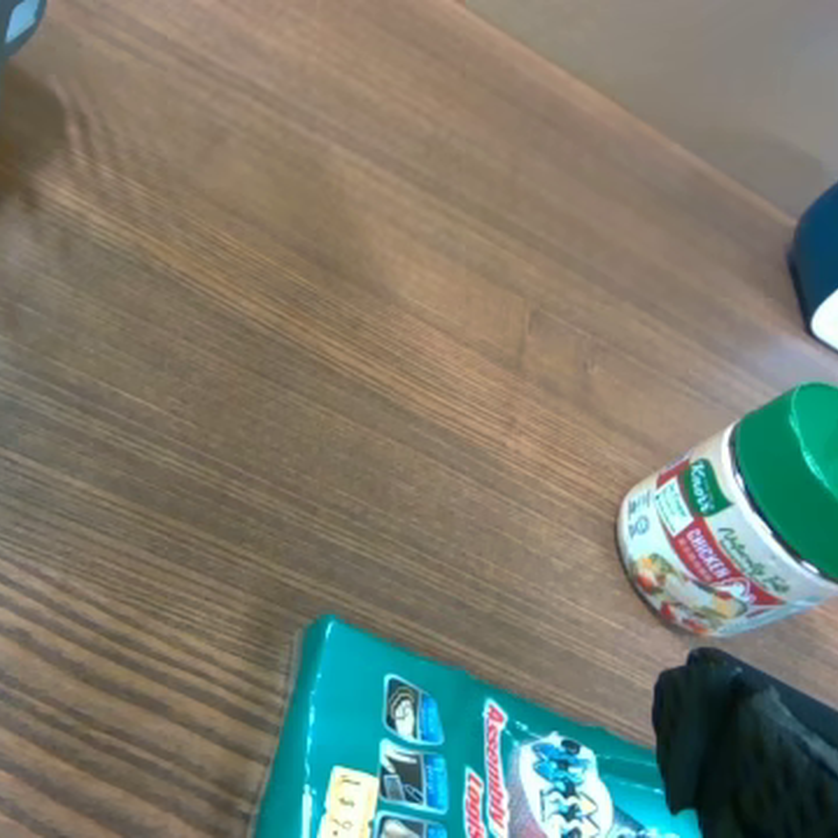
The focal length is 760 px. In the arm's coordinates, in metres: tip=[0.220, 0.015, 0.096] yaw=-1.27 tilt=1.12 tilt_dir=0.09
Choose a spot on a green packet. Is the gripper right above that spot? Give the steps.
Green packet: at (422, 755)
Where the gripper would land: (125, 810)
Offset right in the picture ≈ 0.071 m
Offset up in the picture ≈ 0.015 m
Picture right, in the arm's axes = (cos(yaw), sin(yaw)) = (cos(-1.27), sin(-1.27)) = (0.296, -0.955)
Picture up, in the arm's axes = (-sin(yaw), cos(yaw)) = (0.955, 0.296)
Move = offset right * picture right + offset up * picture up = 0.071 * (0.296, -0.955) + 0.015 * (0.955, 0.296) = (0.035, -0.063) m
Target = tip + move = (0.220, 0.015) + (0.035, -0.063) = (0.255, -0.048) m
Distance to move = sqrt(0.035^2 + (-0.063)^2) = 0.072 m
Lined up (within 0.02 m)? 0.072 >= 0.02, so no
